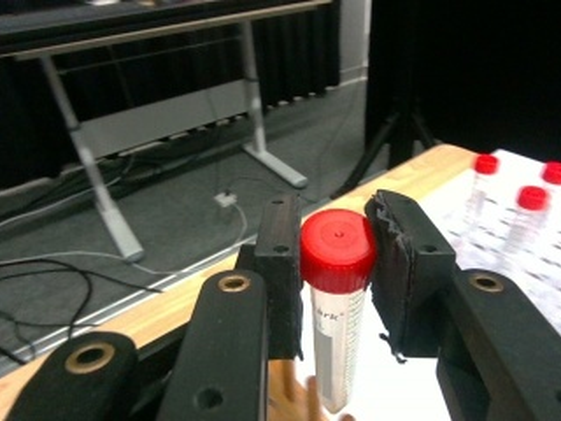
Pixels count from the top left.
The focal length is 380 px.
Which of the spot at pixel (556, 107) and the tube at (335, 307) is at the greater distance from the camera?
The spot at pixel (556, 107)

From the camera, how far is the spot at pixel (51, 342)? No need to be exact. Spell it out.
One thousand one hundred eighteen millimetres

Give the 3D distance separating the tube at (335, 307) and the spot at pixel (502, 71). No need to be exact. Spell it out.
One thousand two hundred four millimetres

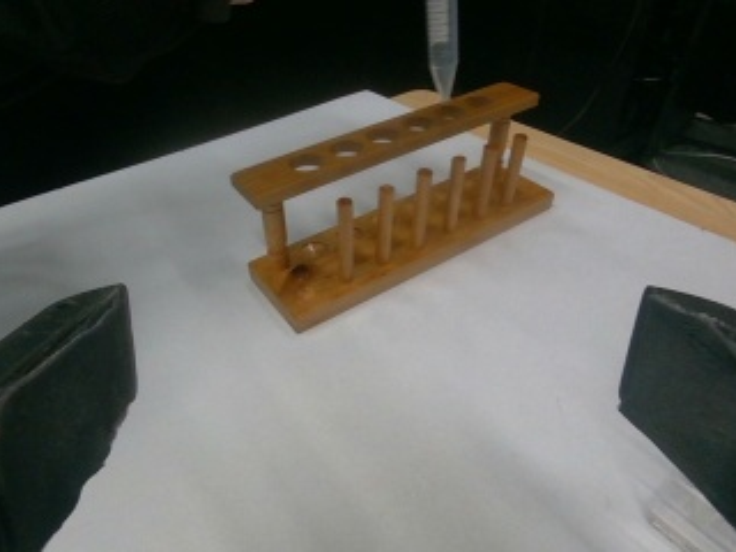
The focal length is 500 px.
Which of the wooden rack at (392, 208) and the spot at pixel (635, 104) is at the greater distance from the camera?
The spot at pixel (635, 104)

From the camera, how far is the spot at pixel (656, 251)? No need to be exact. Spell it out.
Three hundred seventy-five millimetres

Give the 3D distance separating the wooden rack at (392, 208) and the spot at pixel (725, 81). No need to be exact. Spell it out.
Two thousand seventy-two millimetres

